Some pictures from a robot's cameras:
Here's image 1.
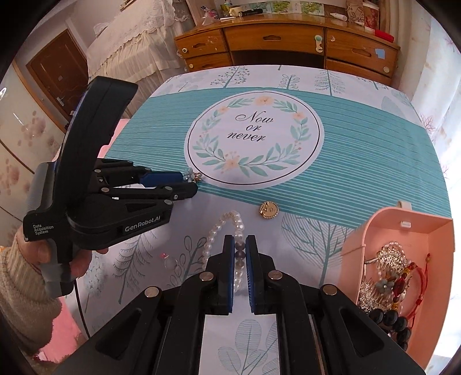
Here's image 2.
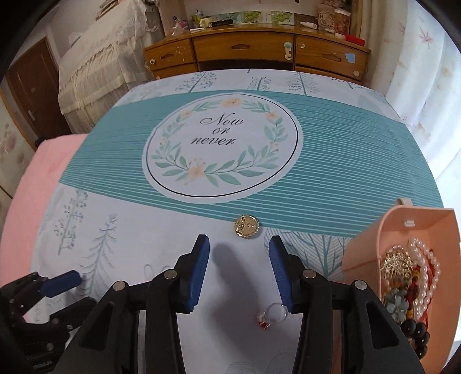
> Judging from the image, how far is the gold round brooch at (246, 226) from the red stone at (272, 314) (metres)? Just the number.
0.072
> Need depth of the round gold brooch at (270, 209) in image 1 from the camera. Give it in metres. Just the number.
0.175
